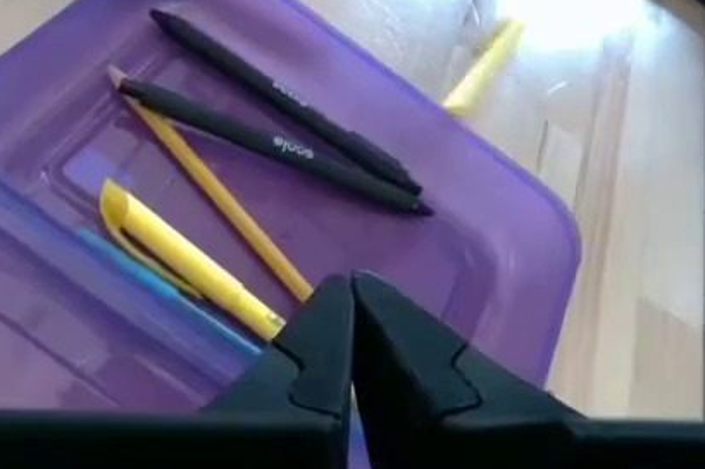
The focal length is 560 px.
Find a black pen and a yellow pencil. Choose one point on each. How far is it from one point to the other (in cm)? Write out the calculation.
Black pen: pixel (159, 99), depth ≈ 23.2 cm
Yellow pencil: pixel (200, 175), depth ≈ 22.8 cm
Offset in the image plane ≈ 3.6 cm
Depth offset = 23.2 - 22.8 = 0.4 cm
Total distance = √(offset in the image plane² + depth offset²) = √(3.6² + 0.4²) = 3.6 cm
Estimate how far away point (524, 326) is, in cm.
25.2
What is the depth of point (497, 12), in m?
0.353
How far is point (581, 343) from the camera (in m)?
0.265
